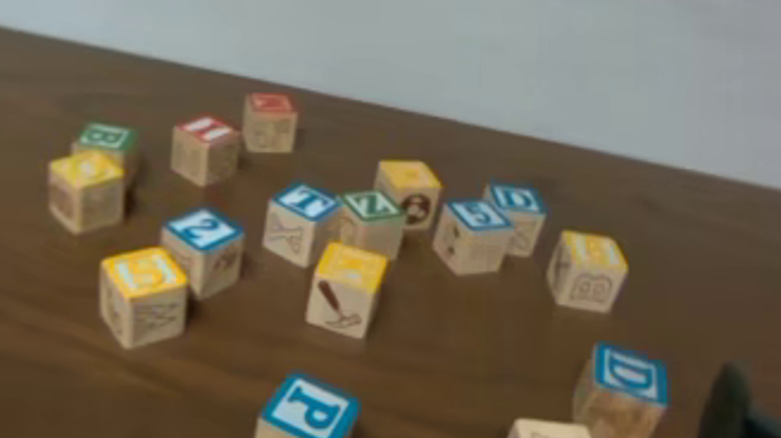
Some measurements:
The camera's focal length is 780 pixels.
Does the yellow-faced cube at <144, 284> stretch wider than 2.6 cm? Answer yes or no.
Yes.

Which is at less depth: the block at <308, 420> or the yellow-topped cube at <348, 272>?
The block.

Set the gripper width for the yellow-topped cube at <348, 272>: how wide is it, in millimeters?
About 30 mm.

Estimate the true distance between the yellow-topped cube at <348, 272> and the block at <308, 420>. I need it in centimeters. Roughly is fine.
About 10 cm.

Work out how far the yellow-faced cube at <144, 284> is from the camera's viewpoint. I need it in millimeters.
About 340 mm.

